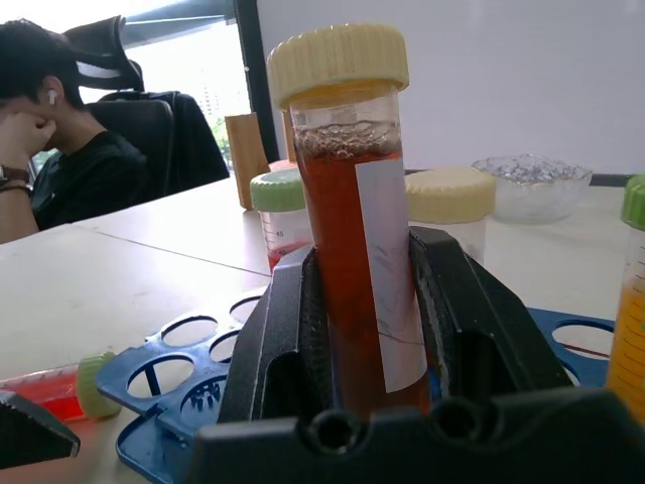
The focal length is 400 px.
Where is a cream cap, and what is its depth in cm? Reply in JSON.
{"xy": [337, 54], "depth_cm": 7.6}
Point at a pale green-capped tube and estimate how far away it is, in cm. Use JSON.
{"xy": [95, 405], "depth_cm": 18.9}
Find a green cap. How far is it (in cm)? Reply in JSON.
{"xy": [276, 191], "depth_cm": 16.3}
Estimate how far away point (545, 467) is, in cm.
4.7
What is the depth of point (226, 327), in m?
0.194
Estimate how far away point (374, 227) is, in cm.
8.4
